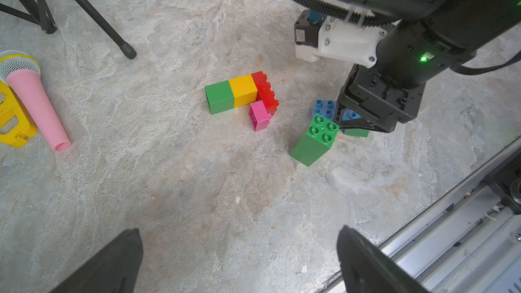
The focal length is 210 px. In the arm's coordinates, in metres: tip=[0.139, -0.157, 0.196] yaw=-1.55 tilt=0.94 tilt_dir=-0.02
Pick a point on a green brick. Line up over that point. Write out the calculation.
Green brick: at (317, 141)
Spot straight below the gripper: (233, 234)
Error right in the picture: about 0.095 m
Error up in the picture: about 0.088 m
Picture right, in the arm's axes = (cos(yaw), sin(yaw)) = (cos(-1.55), sin(-1.55)) = (0.021, -1.000)
Picture up, in the arm's axes = (-sin(yaw), cos(yaw)) = (1.000, 0.021)
Move = error right * picture right + error up * picture up = 0.095 * (0.021, -1.000) + 0.088 * (1.000, 0.021) = (0.090, -0.093) m
Goal = tip + move = (0.139, -0.157) + (0.090, -0.093) = (0.229, -0.250) m
Length of the move = sqrt(0.090^2 + (-0.093)^2) = 0.129 m
Already lined up (within 0.02 m)? 0.129 >= 0.02, so no
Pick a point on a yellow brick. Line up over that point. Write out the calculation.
Yellow brick: at (243, 85)
Spot straight below the gripper: (233, 234)
Error right in the picture: about 0.013 m
Error up in the picture: about 0.188 m
Picture right, in the arm's axes = (cos(yaw), sin(yaw)) = (cos(-1.55), sin(-1.55)) = (0.021, -1.000)
Picture up, in the arm's axes = (-sin(yaw), cos(yaw)) = (1.000, 0.021)
Move = error right * picture right + error up * picture up = 0.013 * (0.021, -1.000) + 0.188 * (1.000, 0.021) = (0.188, -0.009) m
Goal = tip + move = (0.139, -0.157) + (0.188, -0.009) = (0.327, -0.166) m
Length of the move = sqrt(0.188^2 + (-0.009)^2) = 0.188 m
Already lined up (within 0.02 m)? 0.188 >= 0.02, so no
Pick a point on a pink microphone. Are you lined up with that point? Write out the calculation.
Pink microphone: at (15, 66)
Spot straight below the gripper: (233, 234)
Error right in the picture: about -0.321 m
Error up in the picture: about 0.208 m
Picture right, in the arm's axes = (cos(yaw), sin(yaw)) = (cos(-1.55), sin(-1.55)) = (0.021, -1.000)
Picture up, in the arm's axes = (-sin(yaw), cos(yaw)) = (1.000, 0.021)
Move = error right * picture right + error up * picture up = -0.321 * (0.021, -1.000) + 0.208 * (1.000, 0.021) = (0.201, 0.325) m
Goal = tip + move = (0.139, -0.157) + (0.201, 0.325) = (0.340, 0.168) m
Length of the move = sqrt(0.201^2 + 0.325^2) = 0.382 m
Lined up (within 0.02 m)? 0.382 >= 0.02, so no
